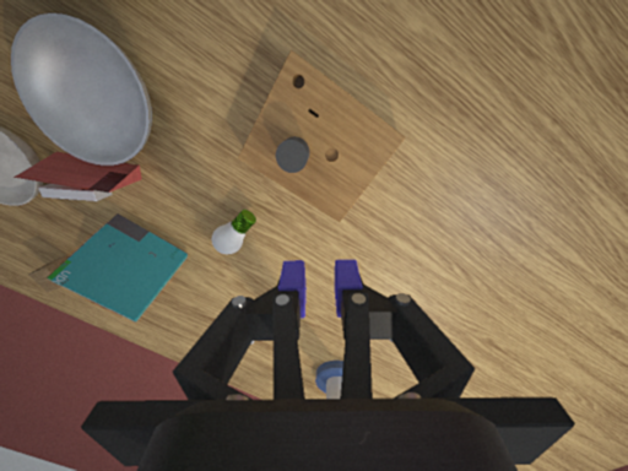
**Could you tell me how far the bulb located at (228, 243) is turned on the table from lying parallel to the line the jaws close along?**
Roughly 44 degrees

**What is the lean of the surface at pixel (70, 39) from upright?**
Roughly 47 degrees

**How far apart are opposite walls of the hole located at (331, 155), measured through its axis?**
Roughly 0.016 meters

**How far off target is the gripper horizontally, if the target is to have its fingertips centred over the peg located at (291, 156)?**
Roughly 0.041 meters

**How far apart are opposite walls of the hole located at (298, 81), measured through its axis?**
Roughly 0.013 meters

